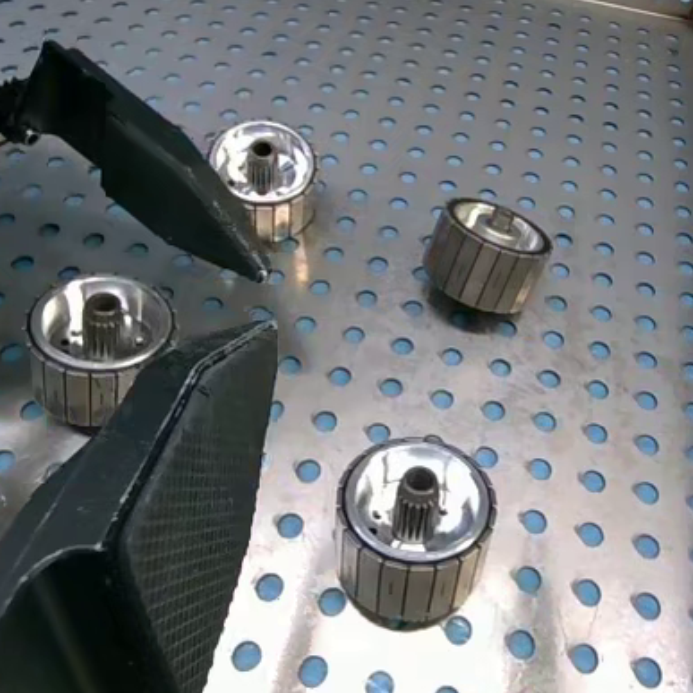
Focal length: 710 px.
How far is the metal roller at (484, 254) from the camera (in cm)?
20.7
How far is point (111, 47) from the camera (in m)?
0.291
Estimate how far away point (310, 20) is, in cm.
32.2
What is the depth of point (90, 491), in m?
0.062
